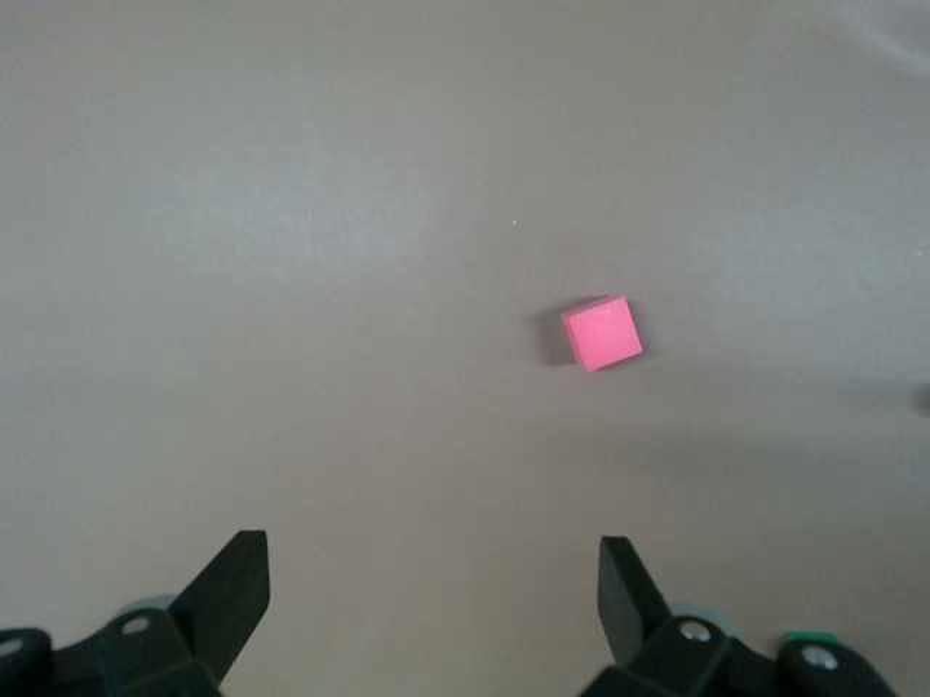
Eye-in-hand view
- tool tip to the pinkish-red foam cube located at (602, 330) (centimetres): 43.1
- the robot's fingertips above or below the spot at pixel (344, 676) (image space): above
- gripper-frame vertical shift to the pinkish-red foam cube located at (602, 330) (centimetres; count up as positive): 5.1
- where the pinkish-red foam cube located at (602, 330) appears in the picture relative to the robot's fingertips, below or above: above
